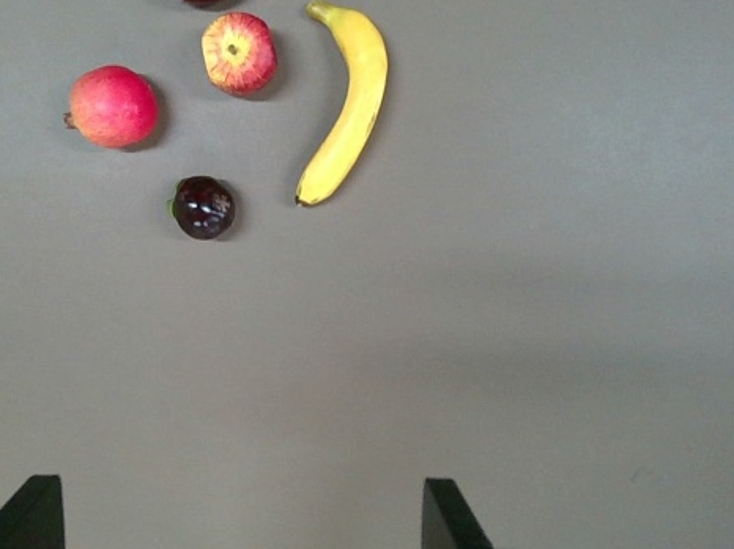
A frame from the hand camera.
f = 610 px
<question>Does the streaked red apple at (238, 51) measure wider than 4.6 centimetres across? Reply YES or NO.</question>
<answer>YES</answer>
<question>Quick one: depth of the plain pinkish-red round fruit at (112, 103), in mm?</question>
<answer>Looks like 546 millimetres.</answer>
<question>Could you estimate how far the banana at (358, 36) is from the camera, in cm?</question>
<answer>Roughly 55.3 centimetres.</answer>
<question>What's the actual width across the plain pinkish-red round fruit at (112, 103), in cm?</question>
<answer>Looks like 8.0 centimetres.</answer>
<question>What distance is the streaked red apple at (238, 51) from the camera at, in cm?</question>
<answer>That's 53.6 centimetres.</answer>
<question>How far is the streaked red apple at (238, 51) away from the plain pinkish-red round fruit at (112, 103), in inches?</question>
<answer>About 4.8 inches, straight-line.</answer>
